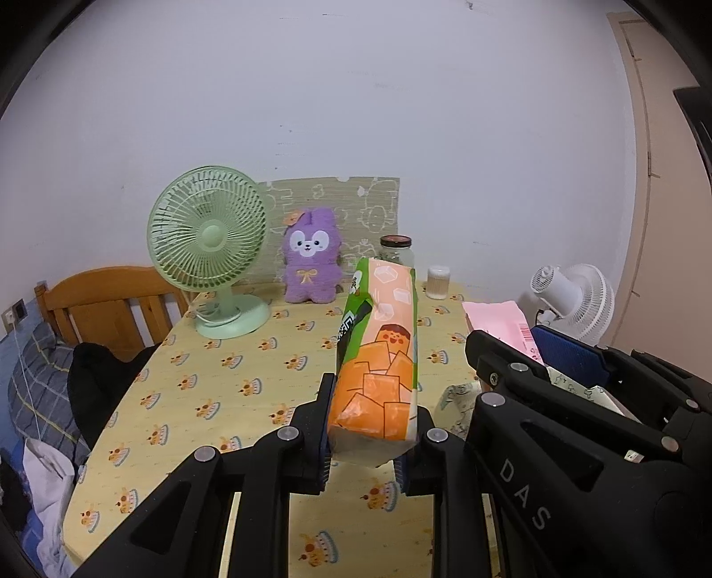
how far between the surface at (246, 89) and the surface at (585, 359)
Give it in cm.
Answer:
Around 77.2 centimetres.
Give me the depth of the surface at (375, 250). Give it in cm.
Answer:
70.3 centimetres.
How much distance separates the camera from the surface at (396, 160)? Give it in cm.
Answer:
About 59.8 centimetres.
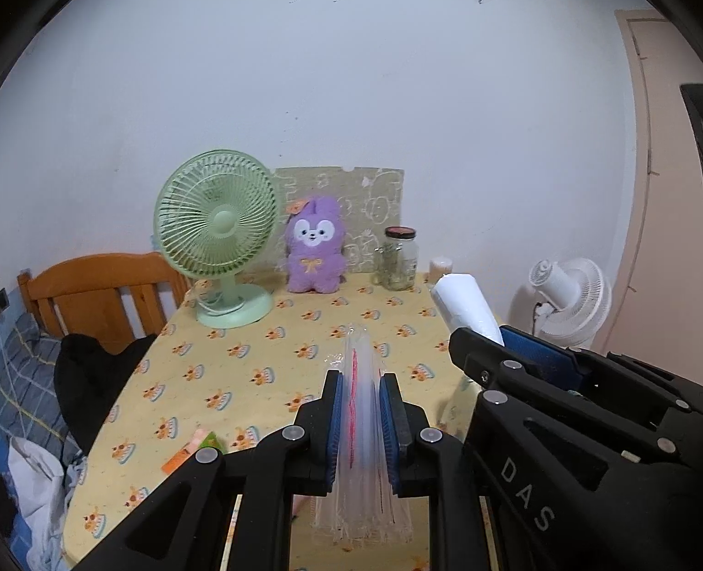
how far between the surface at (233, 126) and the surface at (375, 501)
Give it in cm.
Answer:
Around 73.2 centimetres.
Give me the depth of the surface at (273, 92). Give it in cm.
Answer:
54.2 centimetres.
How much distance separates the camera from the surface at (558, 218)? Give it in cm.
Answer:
About 75.4 centimetres.
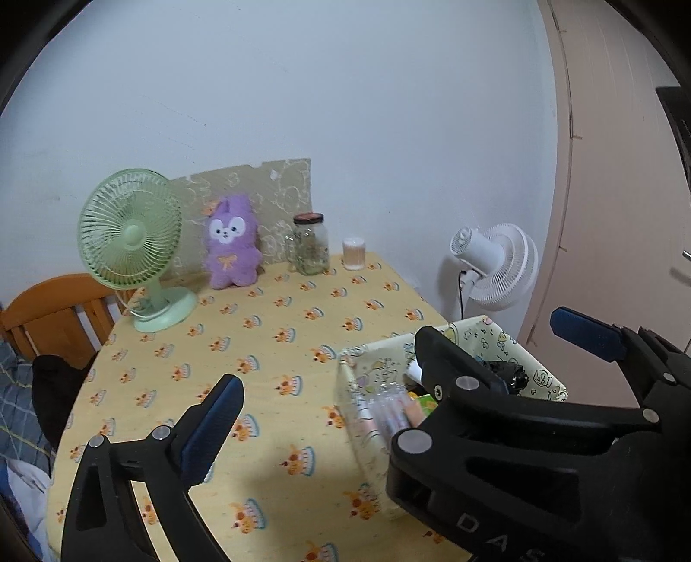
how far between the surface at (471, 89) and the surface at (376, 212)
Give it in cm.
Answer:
Around 56.6 centimetres.
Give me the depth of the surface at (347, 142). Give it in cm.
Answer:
61.1 centimetres.
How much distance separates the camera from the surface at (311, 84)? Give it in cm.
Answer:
About 50.1 centimetres.
